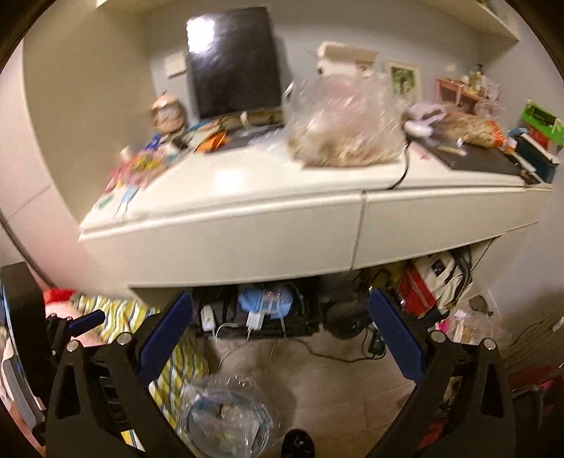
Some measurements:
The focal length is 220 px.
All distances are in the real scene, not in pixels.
- From pixel (x=330, y=359), how far is pixel (x=155, y=161)? A rough figure will do. Say it as you would aloud.
- nine hundred forty-two millimetres
- How do pixel (x=352, y=164) and pixel (x=155, y=161) compare, which is closer to the camera?
- pixel (x=352, y=164)
- From the camera's point of view, is pixel (x=308, y=404) more than 1500 millimetres away? (Y/N)
- N
- Which one's further back, pixel (x=331, y=366) or pixel (x=423, y=340)?
- pixel (x=331, y=366)
- Could you work out the distance between pixel (x=331, y=366) and pixel (x=320, y=270)? A rough figure will do. Say it as you would aloud.
- six hundred seven millimetres
- Using depth, how far is pixel (x=308, y=404) from pixel (x=352, y=164)? A rough figure will do. Say it as you would aloud.
- eight hundred fifty-three millimetres
- Pixel (x=330, y=359) is how far from the camera? A rough figure will do. Say it as you would aloud.
- seven hundred seventy-eight millimetres
